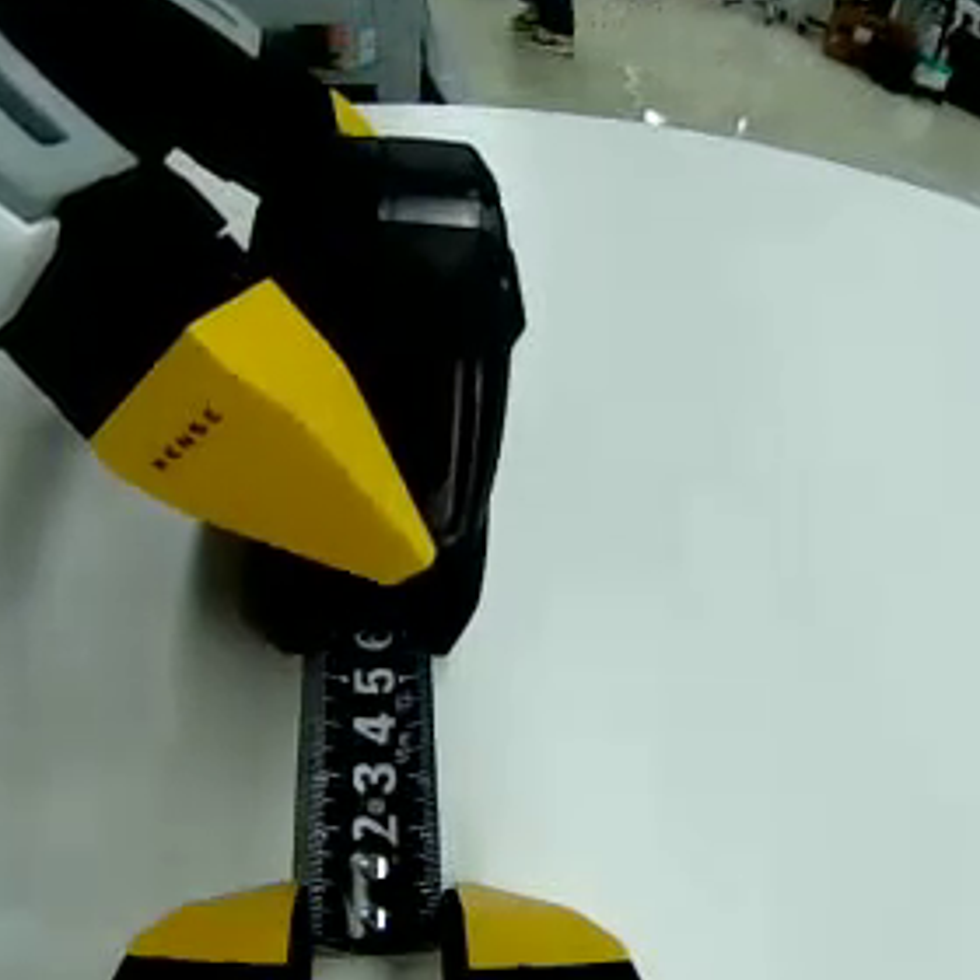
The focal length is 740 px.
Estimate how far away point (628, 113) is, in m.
2.14
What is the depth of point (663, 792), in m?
0.14
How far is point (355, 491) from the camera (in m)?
0.10
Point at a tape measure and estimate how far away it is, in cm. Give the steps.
Pixel: (365, 810)
Endpoints: (299, 794), (435, 794)
Span in the image = 435 - 299 = 136 px
Physical span ~ 2.3 cm
Distance = focal length * physical span / span in the image = 740 * 2.3 / 136 = 12.5 cm
